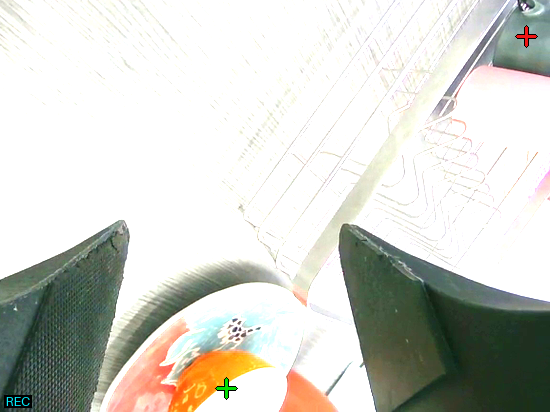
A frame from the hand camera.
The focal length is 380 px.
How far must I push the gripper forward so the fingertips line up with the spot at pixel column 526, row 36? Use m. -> 0.262 m.
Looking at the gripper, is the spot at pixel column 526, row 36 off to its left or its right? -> Right.
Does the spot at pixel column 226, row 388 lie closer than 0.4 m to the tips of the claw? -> Yes.
